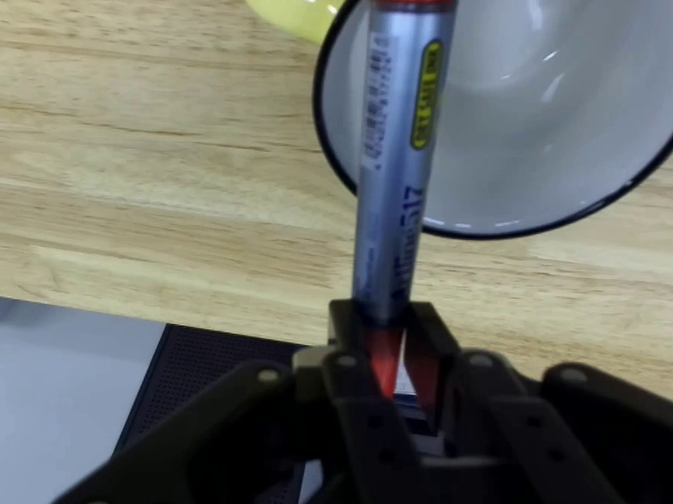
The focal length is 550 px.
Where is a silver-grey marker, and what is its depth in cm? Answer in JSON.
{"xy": [412, 23], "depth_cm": 11.4}
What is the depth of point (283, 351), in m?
0.959
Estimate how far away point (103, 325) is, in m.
1.101
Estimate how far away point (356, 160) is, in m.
0.171
